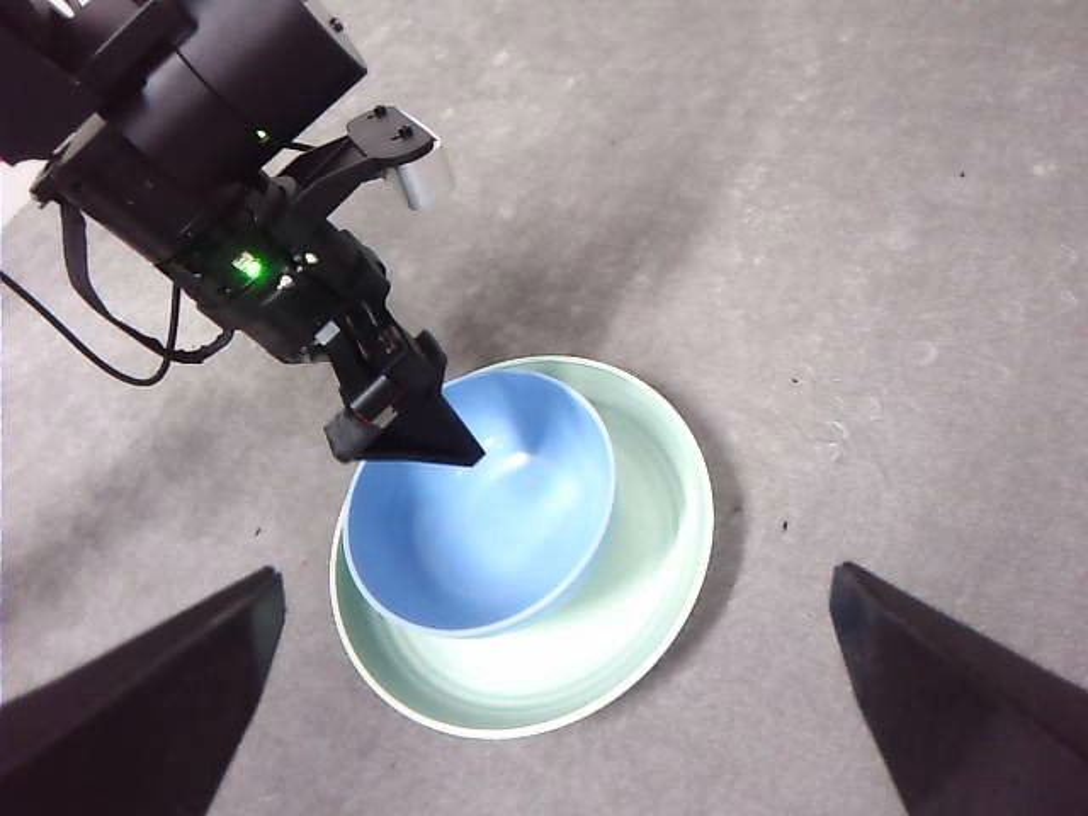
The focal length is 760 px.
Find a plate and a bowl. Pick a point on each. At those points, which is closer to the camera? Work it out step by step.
Plate: pixel (534, 679), depth: about 36.2 cm
Bowl: pixel (459, 551), depth: about 40.0 cm
Comparison: 36.2 < 40.0
Closer: plate
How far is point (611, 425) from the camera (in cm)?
42.1
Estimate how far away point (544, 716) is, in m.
0.339
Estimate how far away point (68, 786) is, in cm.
7.6
